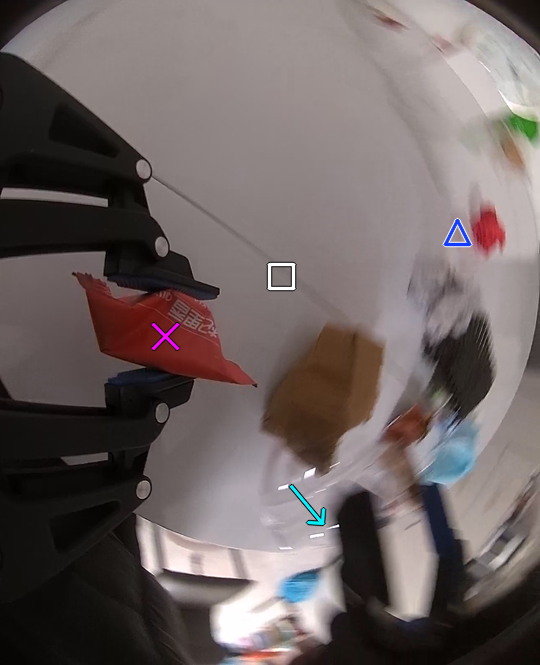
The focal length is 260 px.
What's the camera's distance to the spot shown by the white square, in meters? 0.172
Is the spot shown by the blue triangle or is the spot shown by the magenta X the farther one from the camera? spot shown by the blue triangle
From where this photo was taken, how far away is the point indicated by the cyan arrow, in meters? 0.237
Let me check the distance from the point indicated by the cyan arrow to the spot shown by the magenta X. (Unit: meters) 0.293
